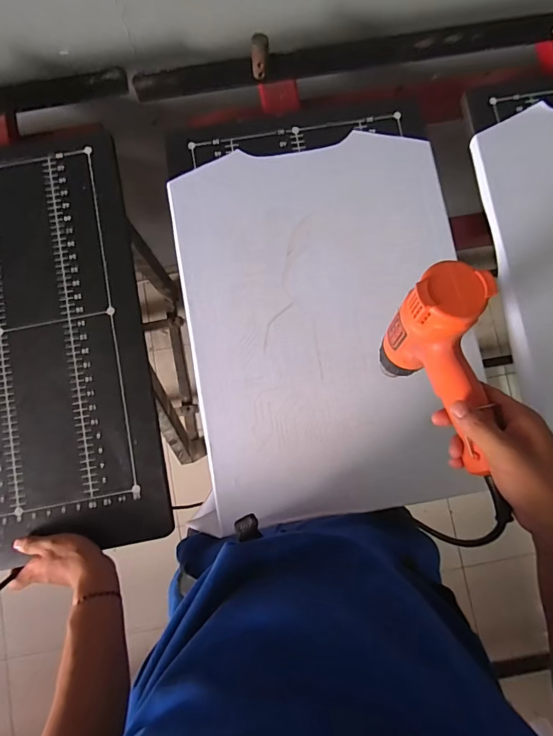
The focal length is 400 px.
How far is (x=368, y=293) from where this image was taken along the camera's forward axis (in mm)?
568

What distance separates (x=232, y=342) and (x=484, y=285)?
0.33 metres

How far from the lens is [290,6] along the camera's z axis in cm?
62.8

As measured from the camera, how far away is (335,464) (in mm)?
555

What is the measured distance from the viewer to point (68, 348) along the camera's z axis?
56.0 cm

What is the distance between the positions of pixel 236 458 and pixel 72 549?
0.23 metres

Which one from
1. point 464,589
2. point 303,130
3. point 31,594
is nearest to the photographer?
point 303,130

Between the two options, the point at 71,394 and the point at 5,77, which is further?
the point at 5,77

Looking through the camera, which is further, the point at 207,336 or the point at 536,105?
the point at 536,105

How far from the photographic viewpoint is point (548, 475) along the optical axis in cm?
29.0

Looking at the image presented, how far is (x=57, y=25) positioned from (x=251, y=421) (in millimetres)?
678

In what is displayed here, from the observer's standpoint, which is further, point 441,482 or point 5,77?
point 5,77

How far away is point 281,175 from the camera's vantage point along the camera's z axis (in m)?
0.60

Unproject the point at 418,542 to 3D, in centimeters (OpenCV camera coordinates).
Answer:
(19.7, 24.2, 55.2)

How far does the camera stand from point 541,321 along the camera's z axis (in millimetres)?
623

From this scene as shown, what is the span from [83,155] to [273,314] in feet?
1.24

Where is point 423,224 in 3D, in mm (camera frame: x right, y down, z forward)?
(214, -211, 581)

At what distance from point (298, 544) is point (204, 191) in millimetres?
497

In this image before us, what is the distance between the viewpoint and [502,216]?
23.95 inches

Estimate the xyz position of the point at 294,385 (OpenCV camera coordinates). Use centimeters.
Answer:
(2.5, 2.5, 56.2)

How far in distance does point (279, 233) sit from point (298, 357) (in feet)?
0.61

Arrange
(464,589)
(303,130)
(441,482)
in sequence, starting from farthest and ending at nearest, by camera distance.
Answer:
(464,589), (303,130), (441,482)

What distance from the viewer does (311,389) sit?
56.1 cm
